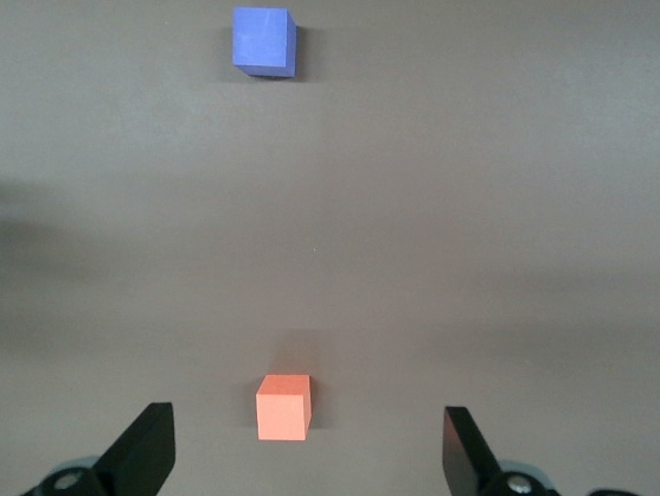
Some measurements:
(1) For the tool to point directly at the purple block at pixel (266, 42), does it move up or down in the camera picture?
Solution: Up.
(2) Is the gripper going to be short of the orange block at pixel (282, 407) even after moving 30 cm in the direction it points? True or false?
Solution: True.
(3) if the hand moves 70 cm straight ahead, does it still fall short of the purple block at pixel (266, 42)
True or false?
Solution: False.
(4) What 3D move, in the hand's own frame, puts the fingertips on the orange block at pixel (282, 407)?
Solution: Left 6.2 cm / down 19.1 cm / forward 39.9 cm.
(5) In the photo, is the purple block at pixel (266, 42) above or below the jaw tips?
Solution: Above.
